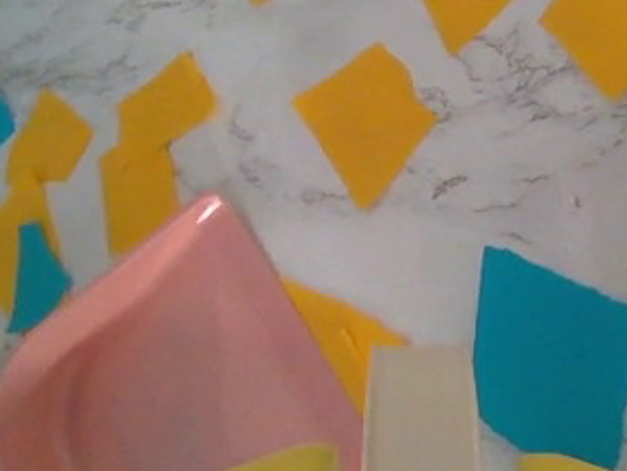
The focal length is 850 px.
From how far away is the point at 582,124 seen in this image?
285 millimetres

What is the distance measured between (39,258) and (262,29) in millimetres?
148

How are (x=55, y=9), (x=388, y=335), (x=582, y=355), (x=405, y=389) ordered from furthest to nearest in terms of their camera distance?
(x=55, y=9) → (x=388, y=335) → (x=582, y=355) → (x=405, y=389)

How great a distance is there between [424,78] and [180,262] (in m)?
0.124

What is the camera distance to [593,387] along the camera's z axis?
0.265 meters

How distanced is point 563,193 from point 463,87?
0.191 ft

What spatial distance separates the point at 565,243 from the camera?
0.279m

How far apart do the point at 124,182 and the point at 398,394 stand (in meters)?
0.315

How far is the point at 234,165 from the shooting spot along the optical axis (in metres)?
0.362

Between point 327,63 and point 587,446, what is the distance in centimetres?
18.0

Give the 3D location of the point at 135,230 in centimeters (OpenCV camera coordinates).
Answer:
(-7.6, -0.3, 38.3)

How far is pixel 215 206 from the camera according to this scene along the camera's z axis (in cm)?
35.9

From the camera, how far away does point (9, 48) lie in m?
0.460

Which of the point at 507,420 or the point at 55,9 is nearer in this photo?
the point at 507,420

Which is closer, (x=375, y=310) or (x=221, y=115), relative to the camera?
(x=375, y=310)

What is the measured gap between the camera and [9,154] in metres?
0.439

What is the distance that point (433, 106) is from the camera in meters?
0.317

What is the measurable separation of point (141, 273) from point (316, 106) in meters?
0.100

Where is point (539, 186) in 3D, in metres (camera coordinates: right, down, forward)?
(0.078, -0.017, 0.288)

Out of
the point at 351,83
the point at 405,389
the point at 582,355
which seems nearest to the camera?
the point at 405,389

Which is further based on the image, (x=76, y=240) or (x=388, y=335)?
(x=76, y=240)

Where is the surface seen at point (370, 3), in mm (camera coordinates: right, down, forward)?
(23, -95, 343)

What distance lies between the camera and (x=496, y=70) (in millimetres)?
306
